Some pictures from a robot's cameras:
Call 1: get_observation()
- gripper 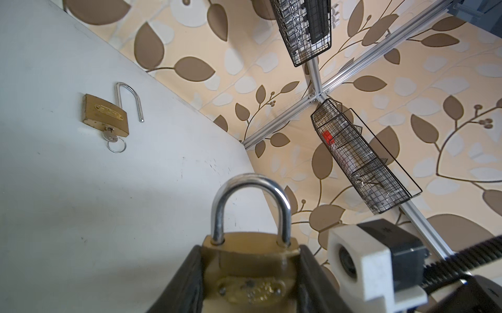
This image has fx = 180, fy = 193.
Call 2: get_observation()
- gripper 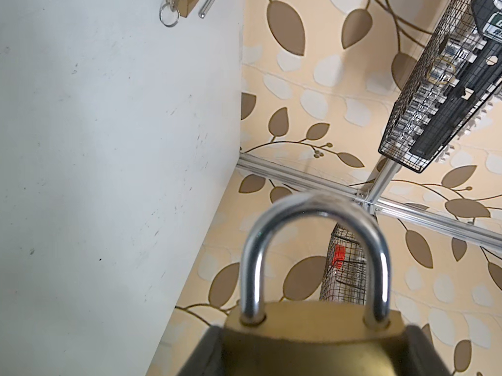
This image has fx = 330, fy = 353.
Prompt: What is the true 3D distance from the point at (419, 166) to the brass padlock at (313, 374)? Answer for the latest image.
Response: 22.0 inches

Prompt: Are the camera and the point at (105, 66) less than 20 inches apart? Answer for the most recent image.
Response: Yep

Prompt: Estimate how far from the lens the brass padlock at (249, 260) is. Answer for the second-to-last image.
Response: 3.0 inches

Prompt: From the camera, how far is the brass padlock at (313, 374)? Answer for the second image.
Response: 3.1 inches

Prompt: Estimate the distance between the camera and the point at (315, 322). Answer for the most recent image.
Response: 3.3 inches

